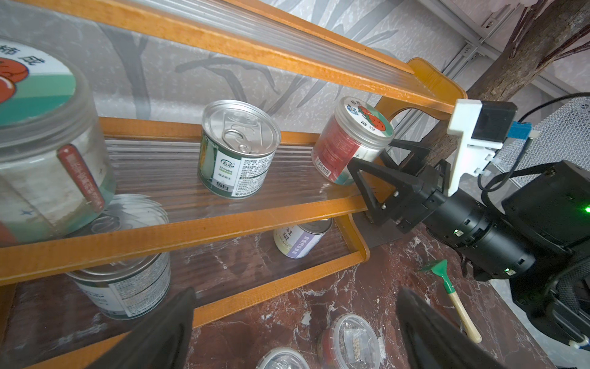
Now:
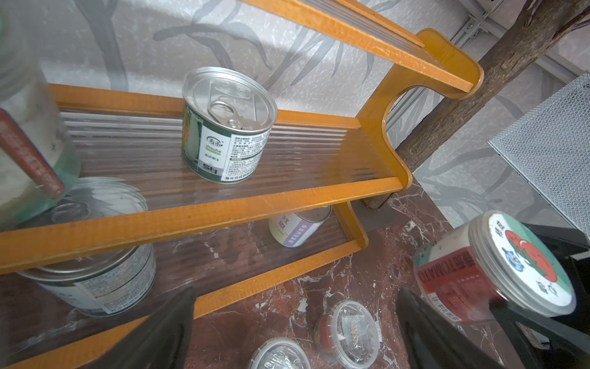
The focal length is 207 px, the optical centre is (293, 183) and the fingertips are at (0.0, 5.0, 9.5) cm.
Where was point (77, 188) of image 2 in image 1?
[112, 203]
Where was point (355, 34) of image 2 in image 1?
[344, 76]
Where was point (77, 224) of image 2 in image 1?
[115, 234]
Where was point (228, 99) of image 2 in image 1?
[239, 127]
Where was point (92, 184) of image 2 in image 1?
[123, 200]
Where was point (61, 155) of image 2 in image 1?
[105, 177]
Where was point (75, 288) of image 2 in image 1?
[108, 289]
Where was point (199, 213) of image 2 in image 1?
[212, 225]
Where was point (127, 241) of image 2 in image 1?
[154, 249]
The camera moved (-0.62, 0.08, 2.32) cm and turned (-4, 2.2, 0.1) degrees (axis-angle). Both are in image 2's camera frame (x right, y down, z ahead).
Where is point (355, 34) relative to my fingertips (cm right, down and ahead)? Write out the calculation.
Same point in image 1: (344, 76)
Lens distortion: small
Without the rotation = (344, 76) rotated by (4, -2.2, -0.1) degrees = (337, 58)
Disparity in y = 58 - 34 = 24 px
Pixels from centre = 58 - 183 = -125 px
Depth = (focal length * move down - pixels from centre * move ahead) / disparity = (207 * 0.08 - (-125) * 2.32) / 24 = (16.56 - (-290)) / 24 = 306.56 / 24 = 12.8 cm
Right of the camera ≈ 3.9 cm
Down from the camera ≈ -8.6 cm
Offset = (right, down, depth) - fingertips = (3.9, -8.6, 12.8) - (0.0, 5.0, 9.5) = (3.9, -13.6, 3.3) cm
Between the fingers? no
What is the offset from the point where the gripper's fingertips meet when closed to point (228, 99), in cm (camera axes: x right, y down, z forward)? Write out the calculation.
Same point in image 1: (239, 127)
Lens distortion: small, but non-square pixels can throw off triangulation
Estimated depth ≈ 16.9 cm
Right of the camera ≈ -5.3 cm
Down from the camera ≈ -6.4 cm
Offset = (right, down, depth) - fingertips = (-5.3, -6.4, 16.9) - (0.0, 5.0, 9.5) = (-5.3, -11.4, 7.4) cm
Between the fingers? no
